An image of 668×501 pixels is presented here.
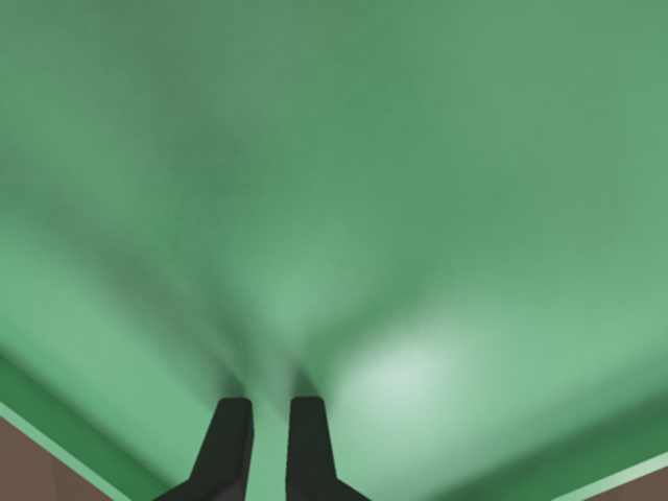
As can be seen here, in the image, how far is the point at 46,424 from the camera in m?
0.110

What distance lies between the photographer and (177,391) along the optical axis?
0.111 meters

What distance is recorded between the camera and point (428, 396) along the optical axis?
10.7 centimetres

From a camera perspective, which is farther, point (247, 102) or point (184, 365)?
point (184, 365)

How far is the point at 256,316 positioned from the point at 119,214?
2.8 cm

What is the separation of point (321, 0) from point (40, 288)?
6.8 cm

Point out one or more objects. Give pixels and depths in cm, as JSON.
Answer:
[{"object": "tray", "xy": [339, 238], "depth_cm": 9.3}]

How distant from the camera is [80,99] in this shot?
8.5cm

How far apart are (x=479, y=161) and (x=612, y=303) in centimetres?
3.3

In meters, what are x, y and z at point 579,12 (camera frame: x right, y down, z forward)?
(0.031, -0.030, 0.074)

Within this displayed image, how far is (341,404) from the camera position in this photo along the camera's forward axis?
109 millimetres

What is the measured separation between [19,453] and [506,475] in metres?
0.102

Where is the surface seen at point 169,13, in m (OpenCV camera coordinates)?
(-0.022, -0.031, 0.079)

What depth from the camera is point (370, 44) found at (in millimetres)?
78

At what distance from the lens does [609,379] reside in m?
0.101

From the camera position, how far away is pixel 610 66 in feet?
0.253
